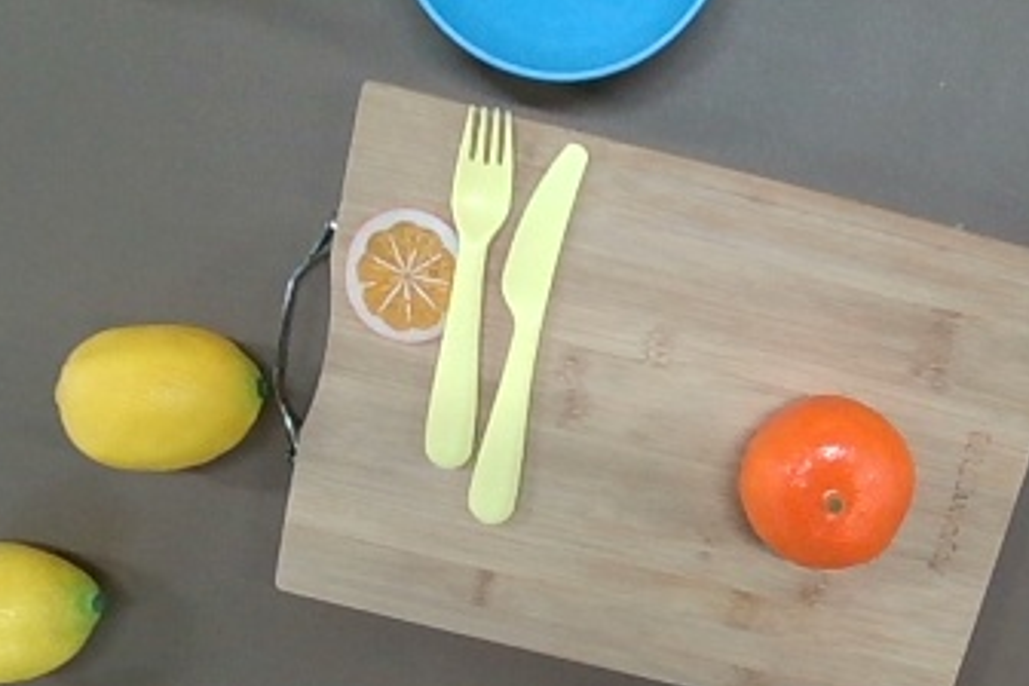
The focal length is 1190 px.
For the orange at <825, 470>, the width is 7.1 cm.
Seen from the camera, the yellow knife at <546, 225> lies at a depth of 52.0 cm.
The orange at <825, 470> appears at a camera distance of 49.2 cm.
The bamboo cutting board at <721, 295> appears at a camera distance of 53.0 cm.
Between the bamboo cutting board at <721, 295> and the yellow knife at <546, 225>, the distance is 8.3 cm.
